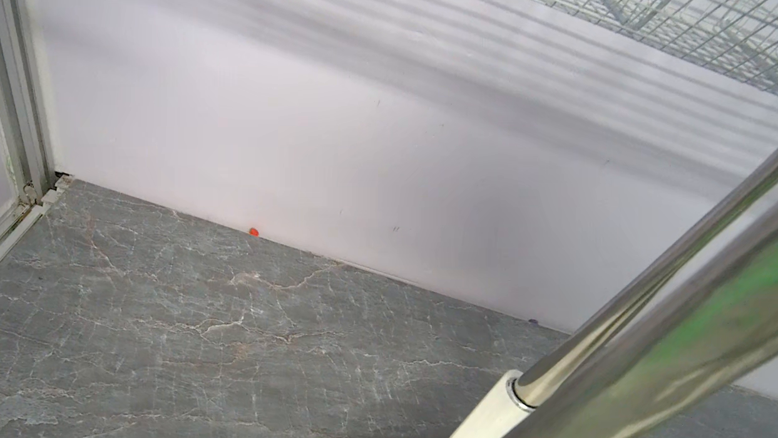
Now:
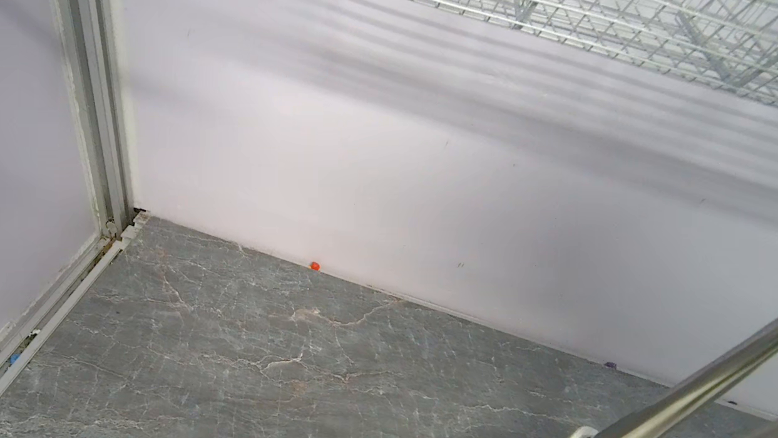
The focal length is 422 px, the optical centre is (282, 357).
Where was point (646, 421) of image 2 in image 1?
[563, 357]
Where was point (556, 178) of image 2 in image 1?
[480, 138]
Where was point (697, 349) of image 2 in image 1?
[605, 303]
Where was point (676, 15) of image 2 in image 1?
out of view
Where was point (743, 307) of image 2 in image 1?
[642, 261]
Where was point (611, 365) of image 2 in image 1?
[533, 321]
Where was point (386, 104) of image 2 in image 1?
[318, 59]
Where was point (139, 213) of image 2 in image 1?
[62, 177]
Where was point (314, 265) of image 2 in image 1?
[253, 231]
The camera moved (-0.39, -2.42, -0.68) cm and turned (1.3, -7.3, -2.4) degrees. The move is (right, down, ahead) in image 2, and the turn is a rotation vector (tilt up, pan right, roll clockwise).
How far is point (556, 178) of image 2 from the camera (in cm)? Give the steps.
Same point in image 1: (480, 138)
Lens distortion: small, but non-square pixels can throw off triangulation
Depth ≈ 37.8 cm
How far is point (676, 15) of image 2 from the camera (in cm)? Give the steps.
Same point in image 1: out of view, so can't triangulate
Depth ≈ 29.1 cm
